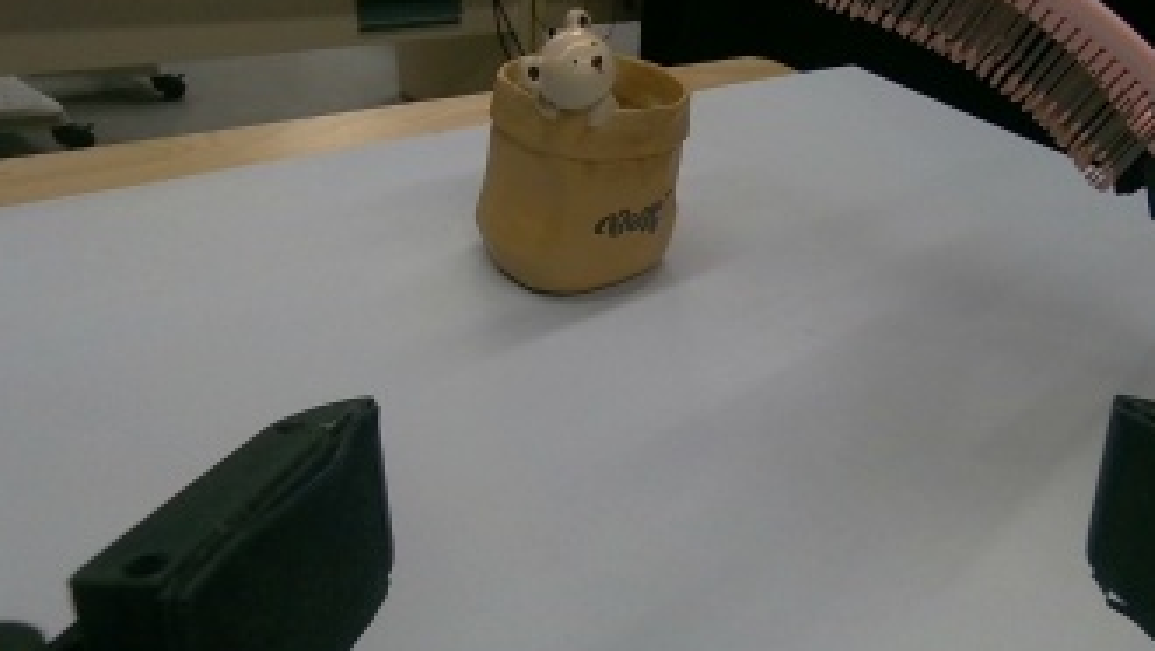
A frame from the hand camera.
Does the matt tan paper-like pouch at (582, 180) measure less than 0.13 metres from side to side? (Y/N)

Y

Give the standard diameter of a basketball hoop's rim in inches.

18 inches

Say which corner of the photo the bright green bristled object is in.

Top right, but it's pink, not green.

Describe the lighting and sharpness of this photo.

The photo is dimly lit and slightly soft, with faint shadows on the work surface.

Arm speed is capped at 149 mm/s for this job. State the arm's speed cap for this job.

149 mm/s

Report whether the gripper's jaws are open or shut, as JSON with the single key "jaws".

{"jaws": "open"}

